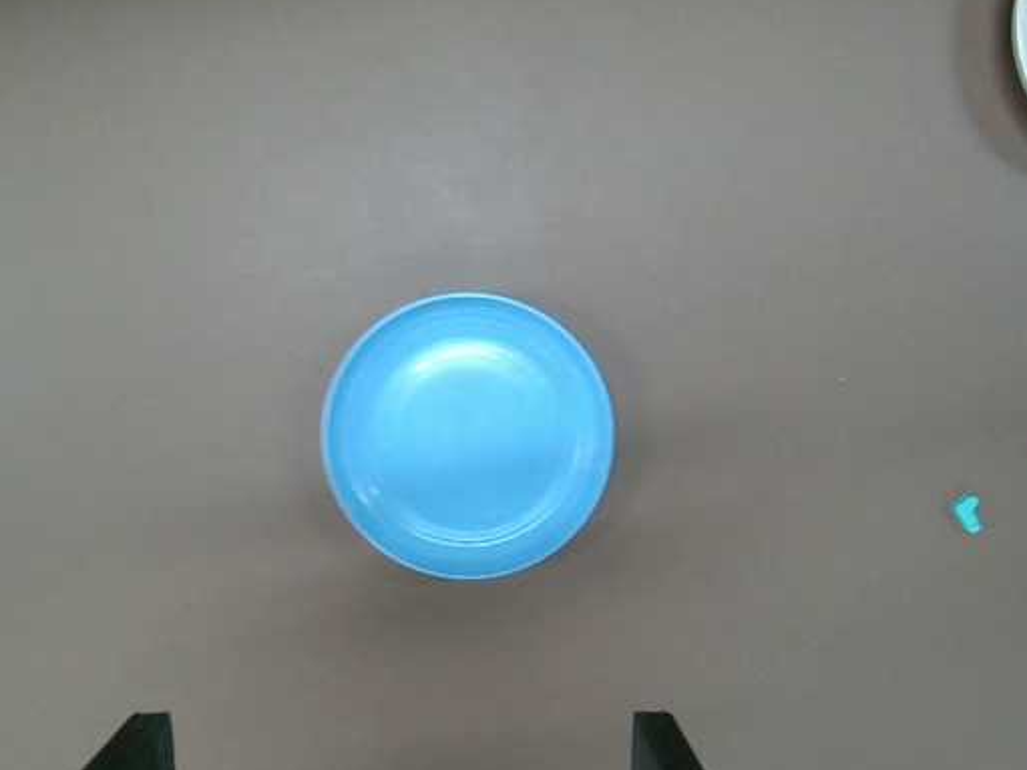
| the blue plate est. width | 8 in |
